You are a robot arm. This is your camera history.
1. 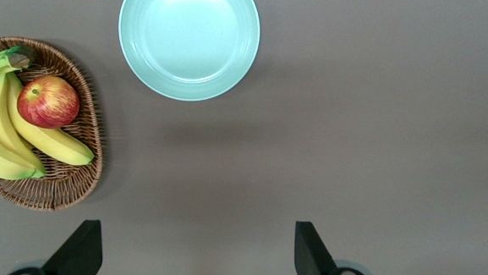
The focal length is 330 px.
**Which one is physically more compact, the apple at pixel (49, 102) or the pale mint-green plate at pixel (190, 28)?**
apple

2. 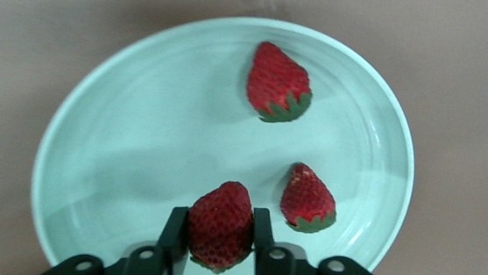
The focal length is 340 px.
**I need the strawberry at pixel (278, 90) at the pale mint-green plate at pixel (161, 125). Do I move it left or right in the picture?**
left

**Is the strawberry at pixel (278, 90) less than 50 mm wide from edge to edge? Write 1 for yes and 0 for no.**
1

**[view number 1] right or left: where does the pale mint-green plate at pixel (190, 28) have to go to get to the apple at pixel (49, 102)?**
left

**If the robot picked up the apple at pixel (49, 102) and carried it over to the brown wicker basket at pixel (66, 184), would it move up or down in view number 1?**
down

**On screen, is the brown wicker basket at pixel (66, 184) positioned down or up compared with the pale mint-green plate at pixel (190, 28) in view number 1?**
down

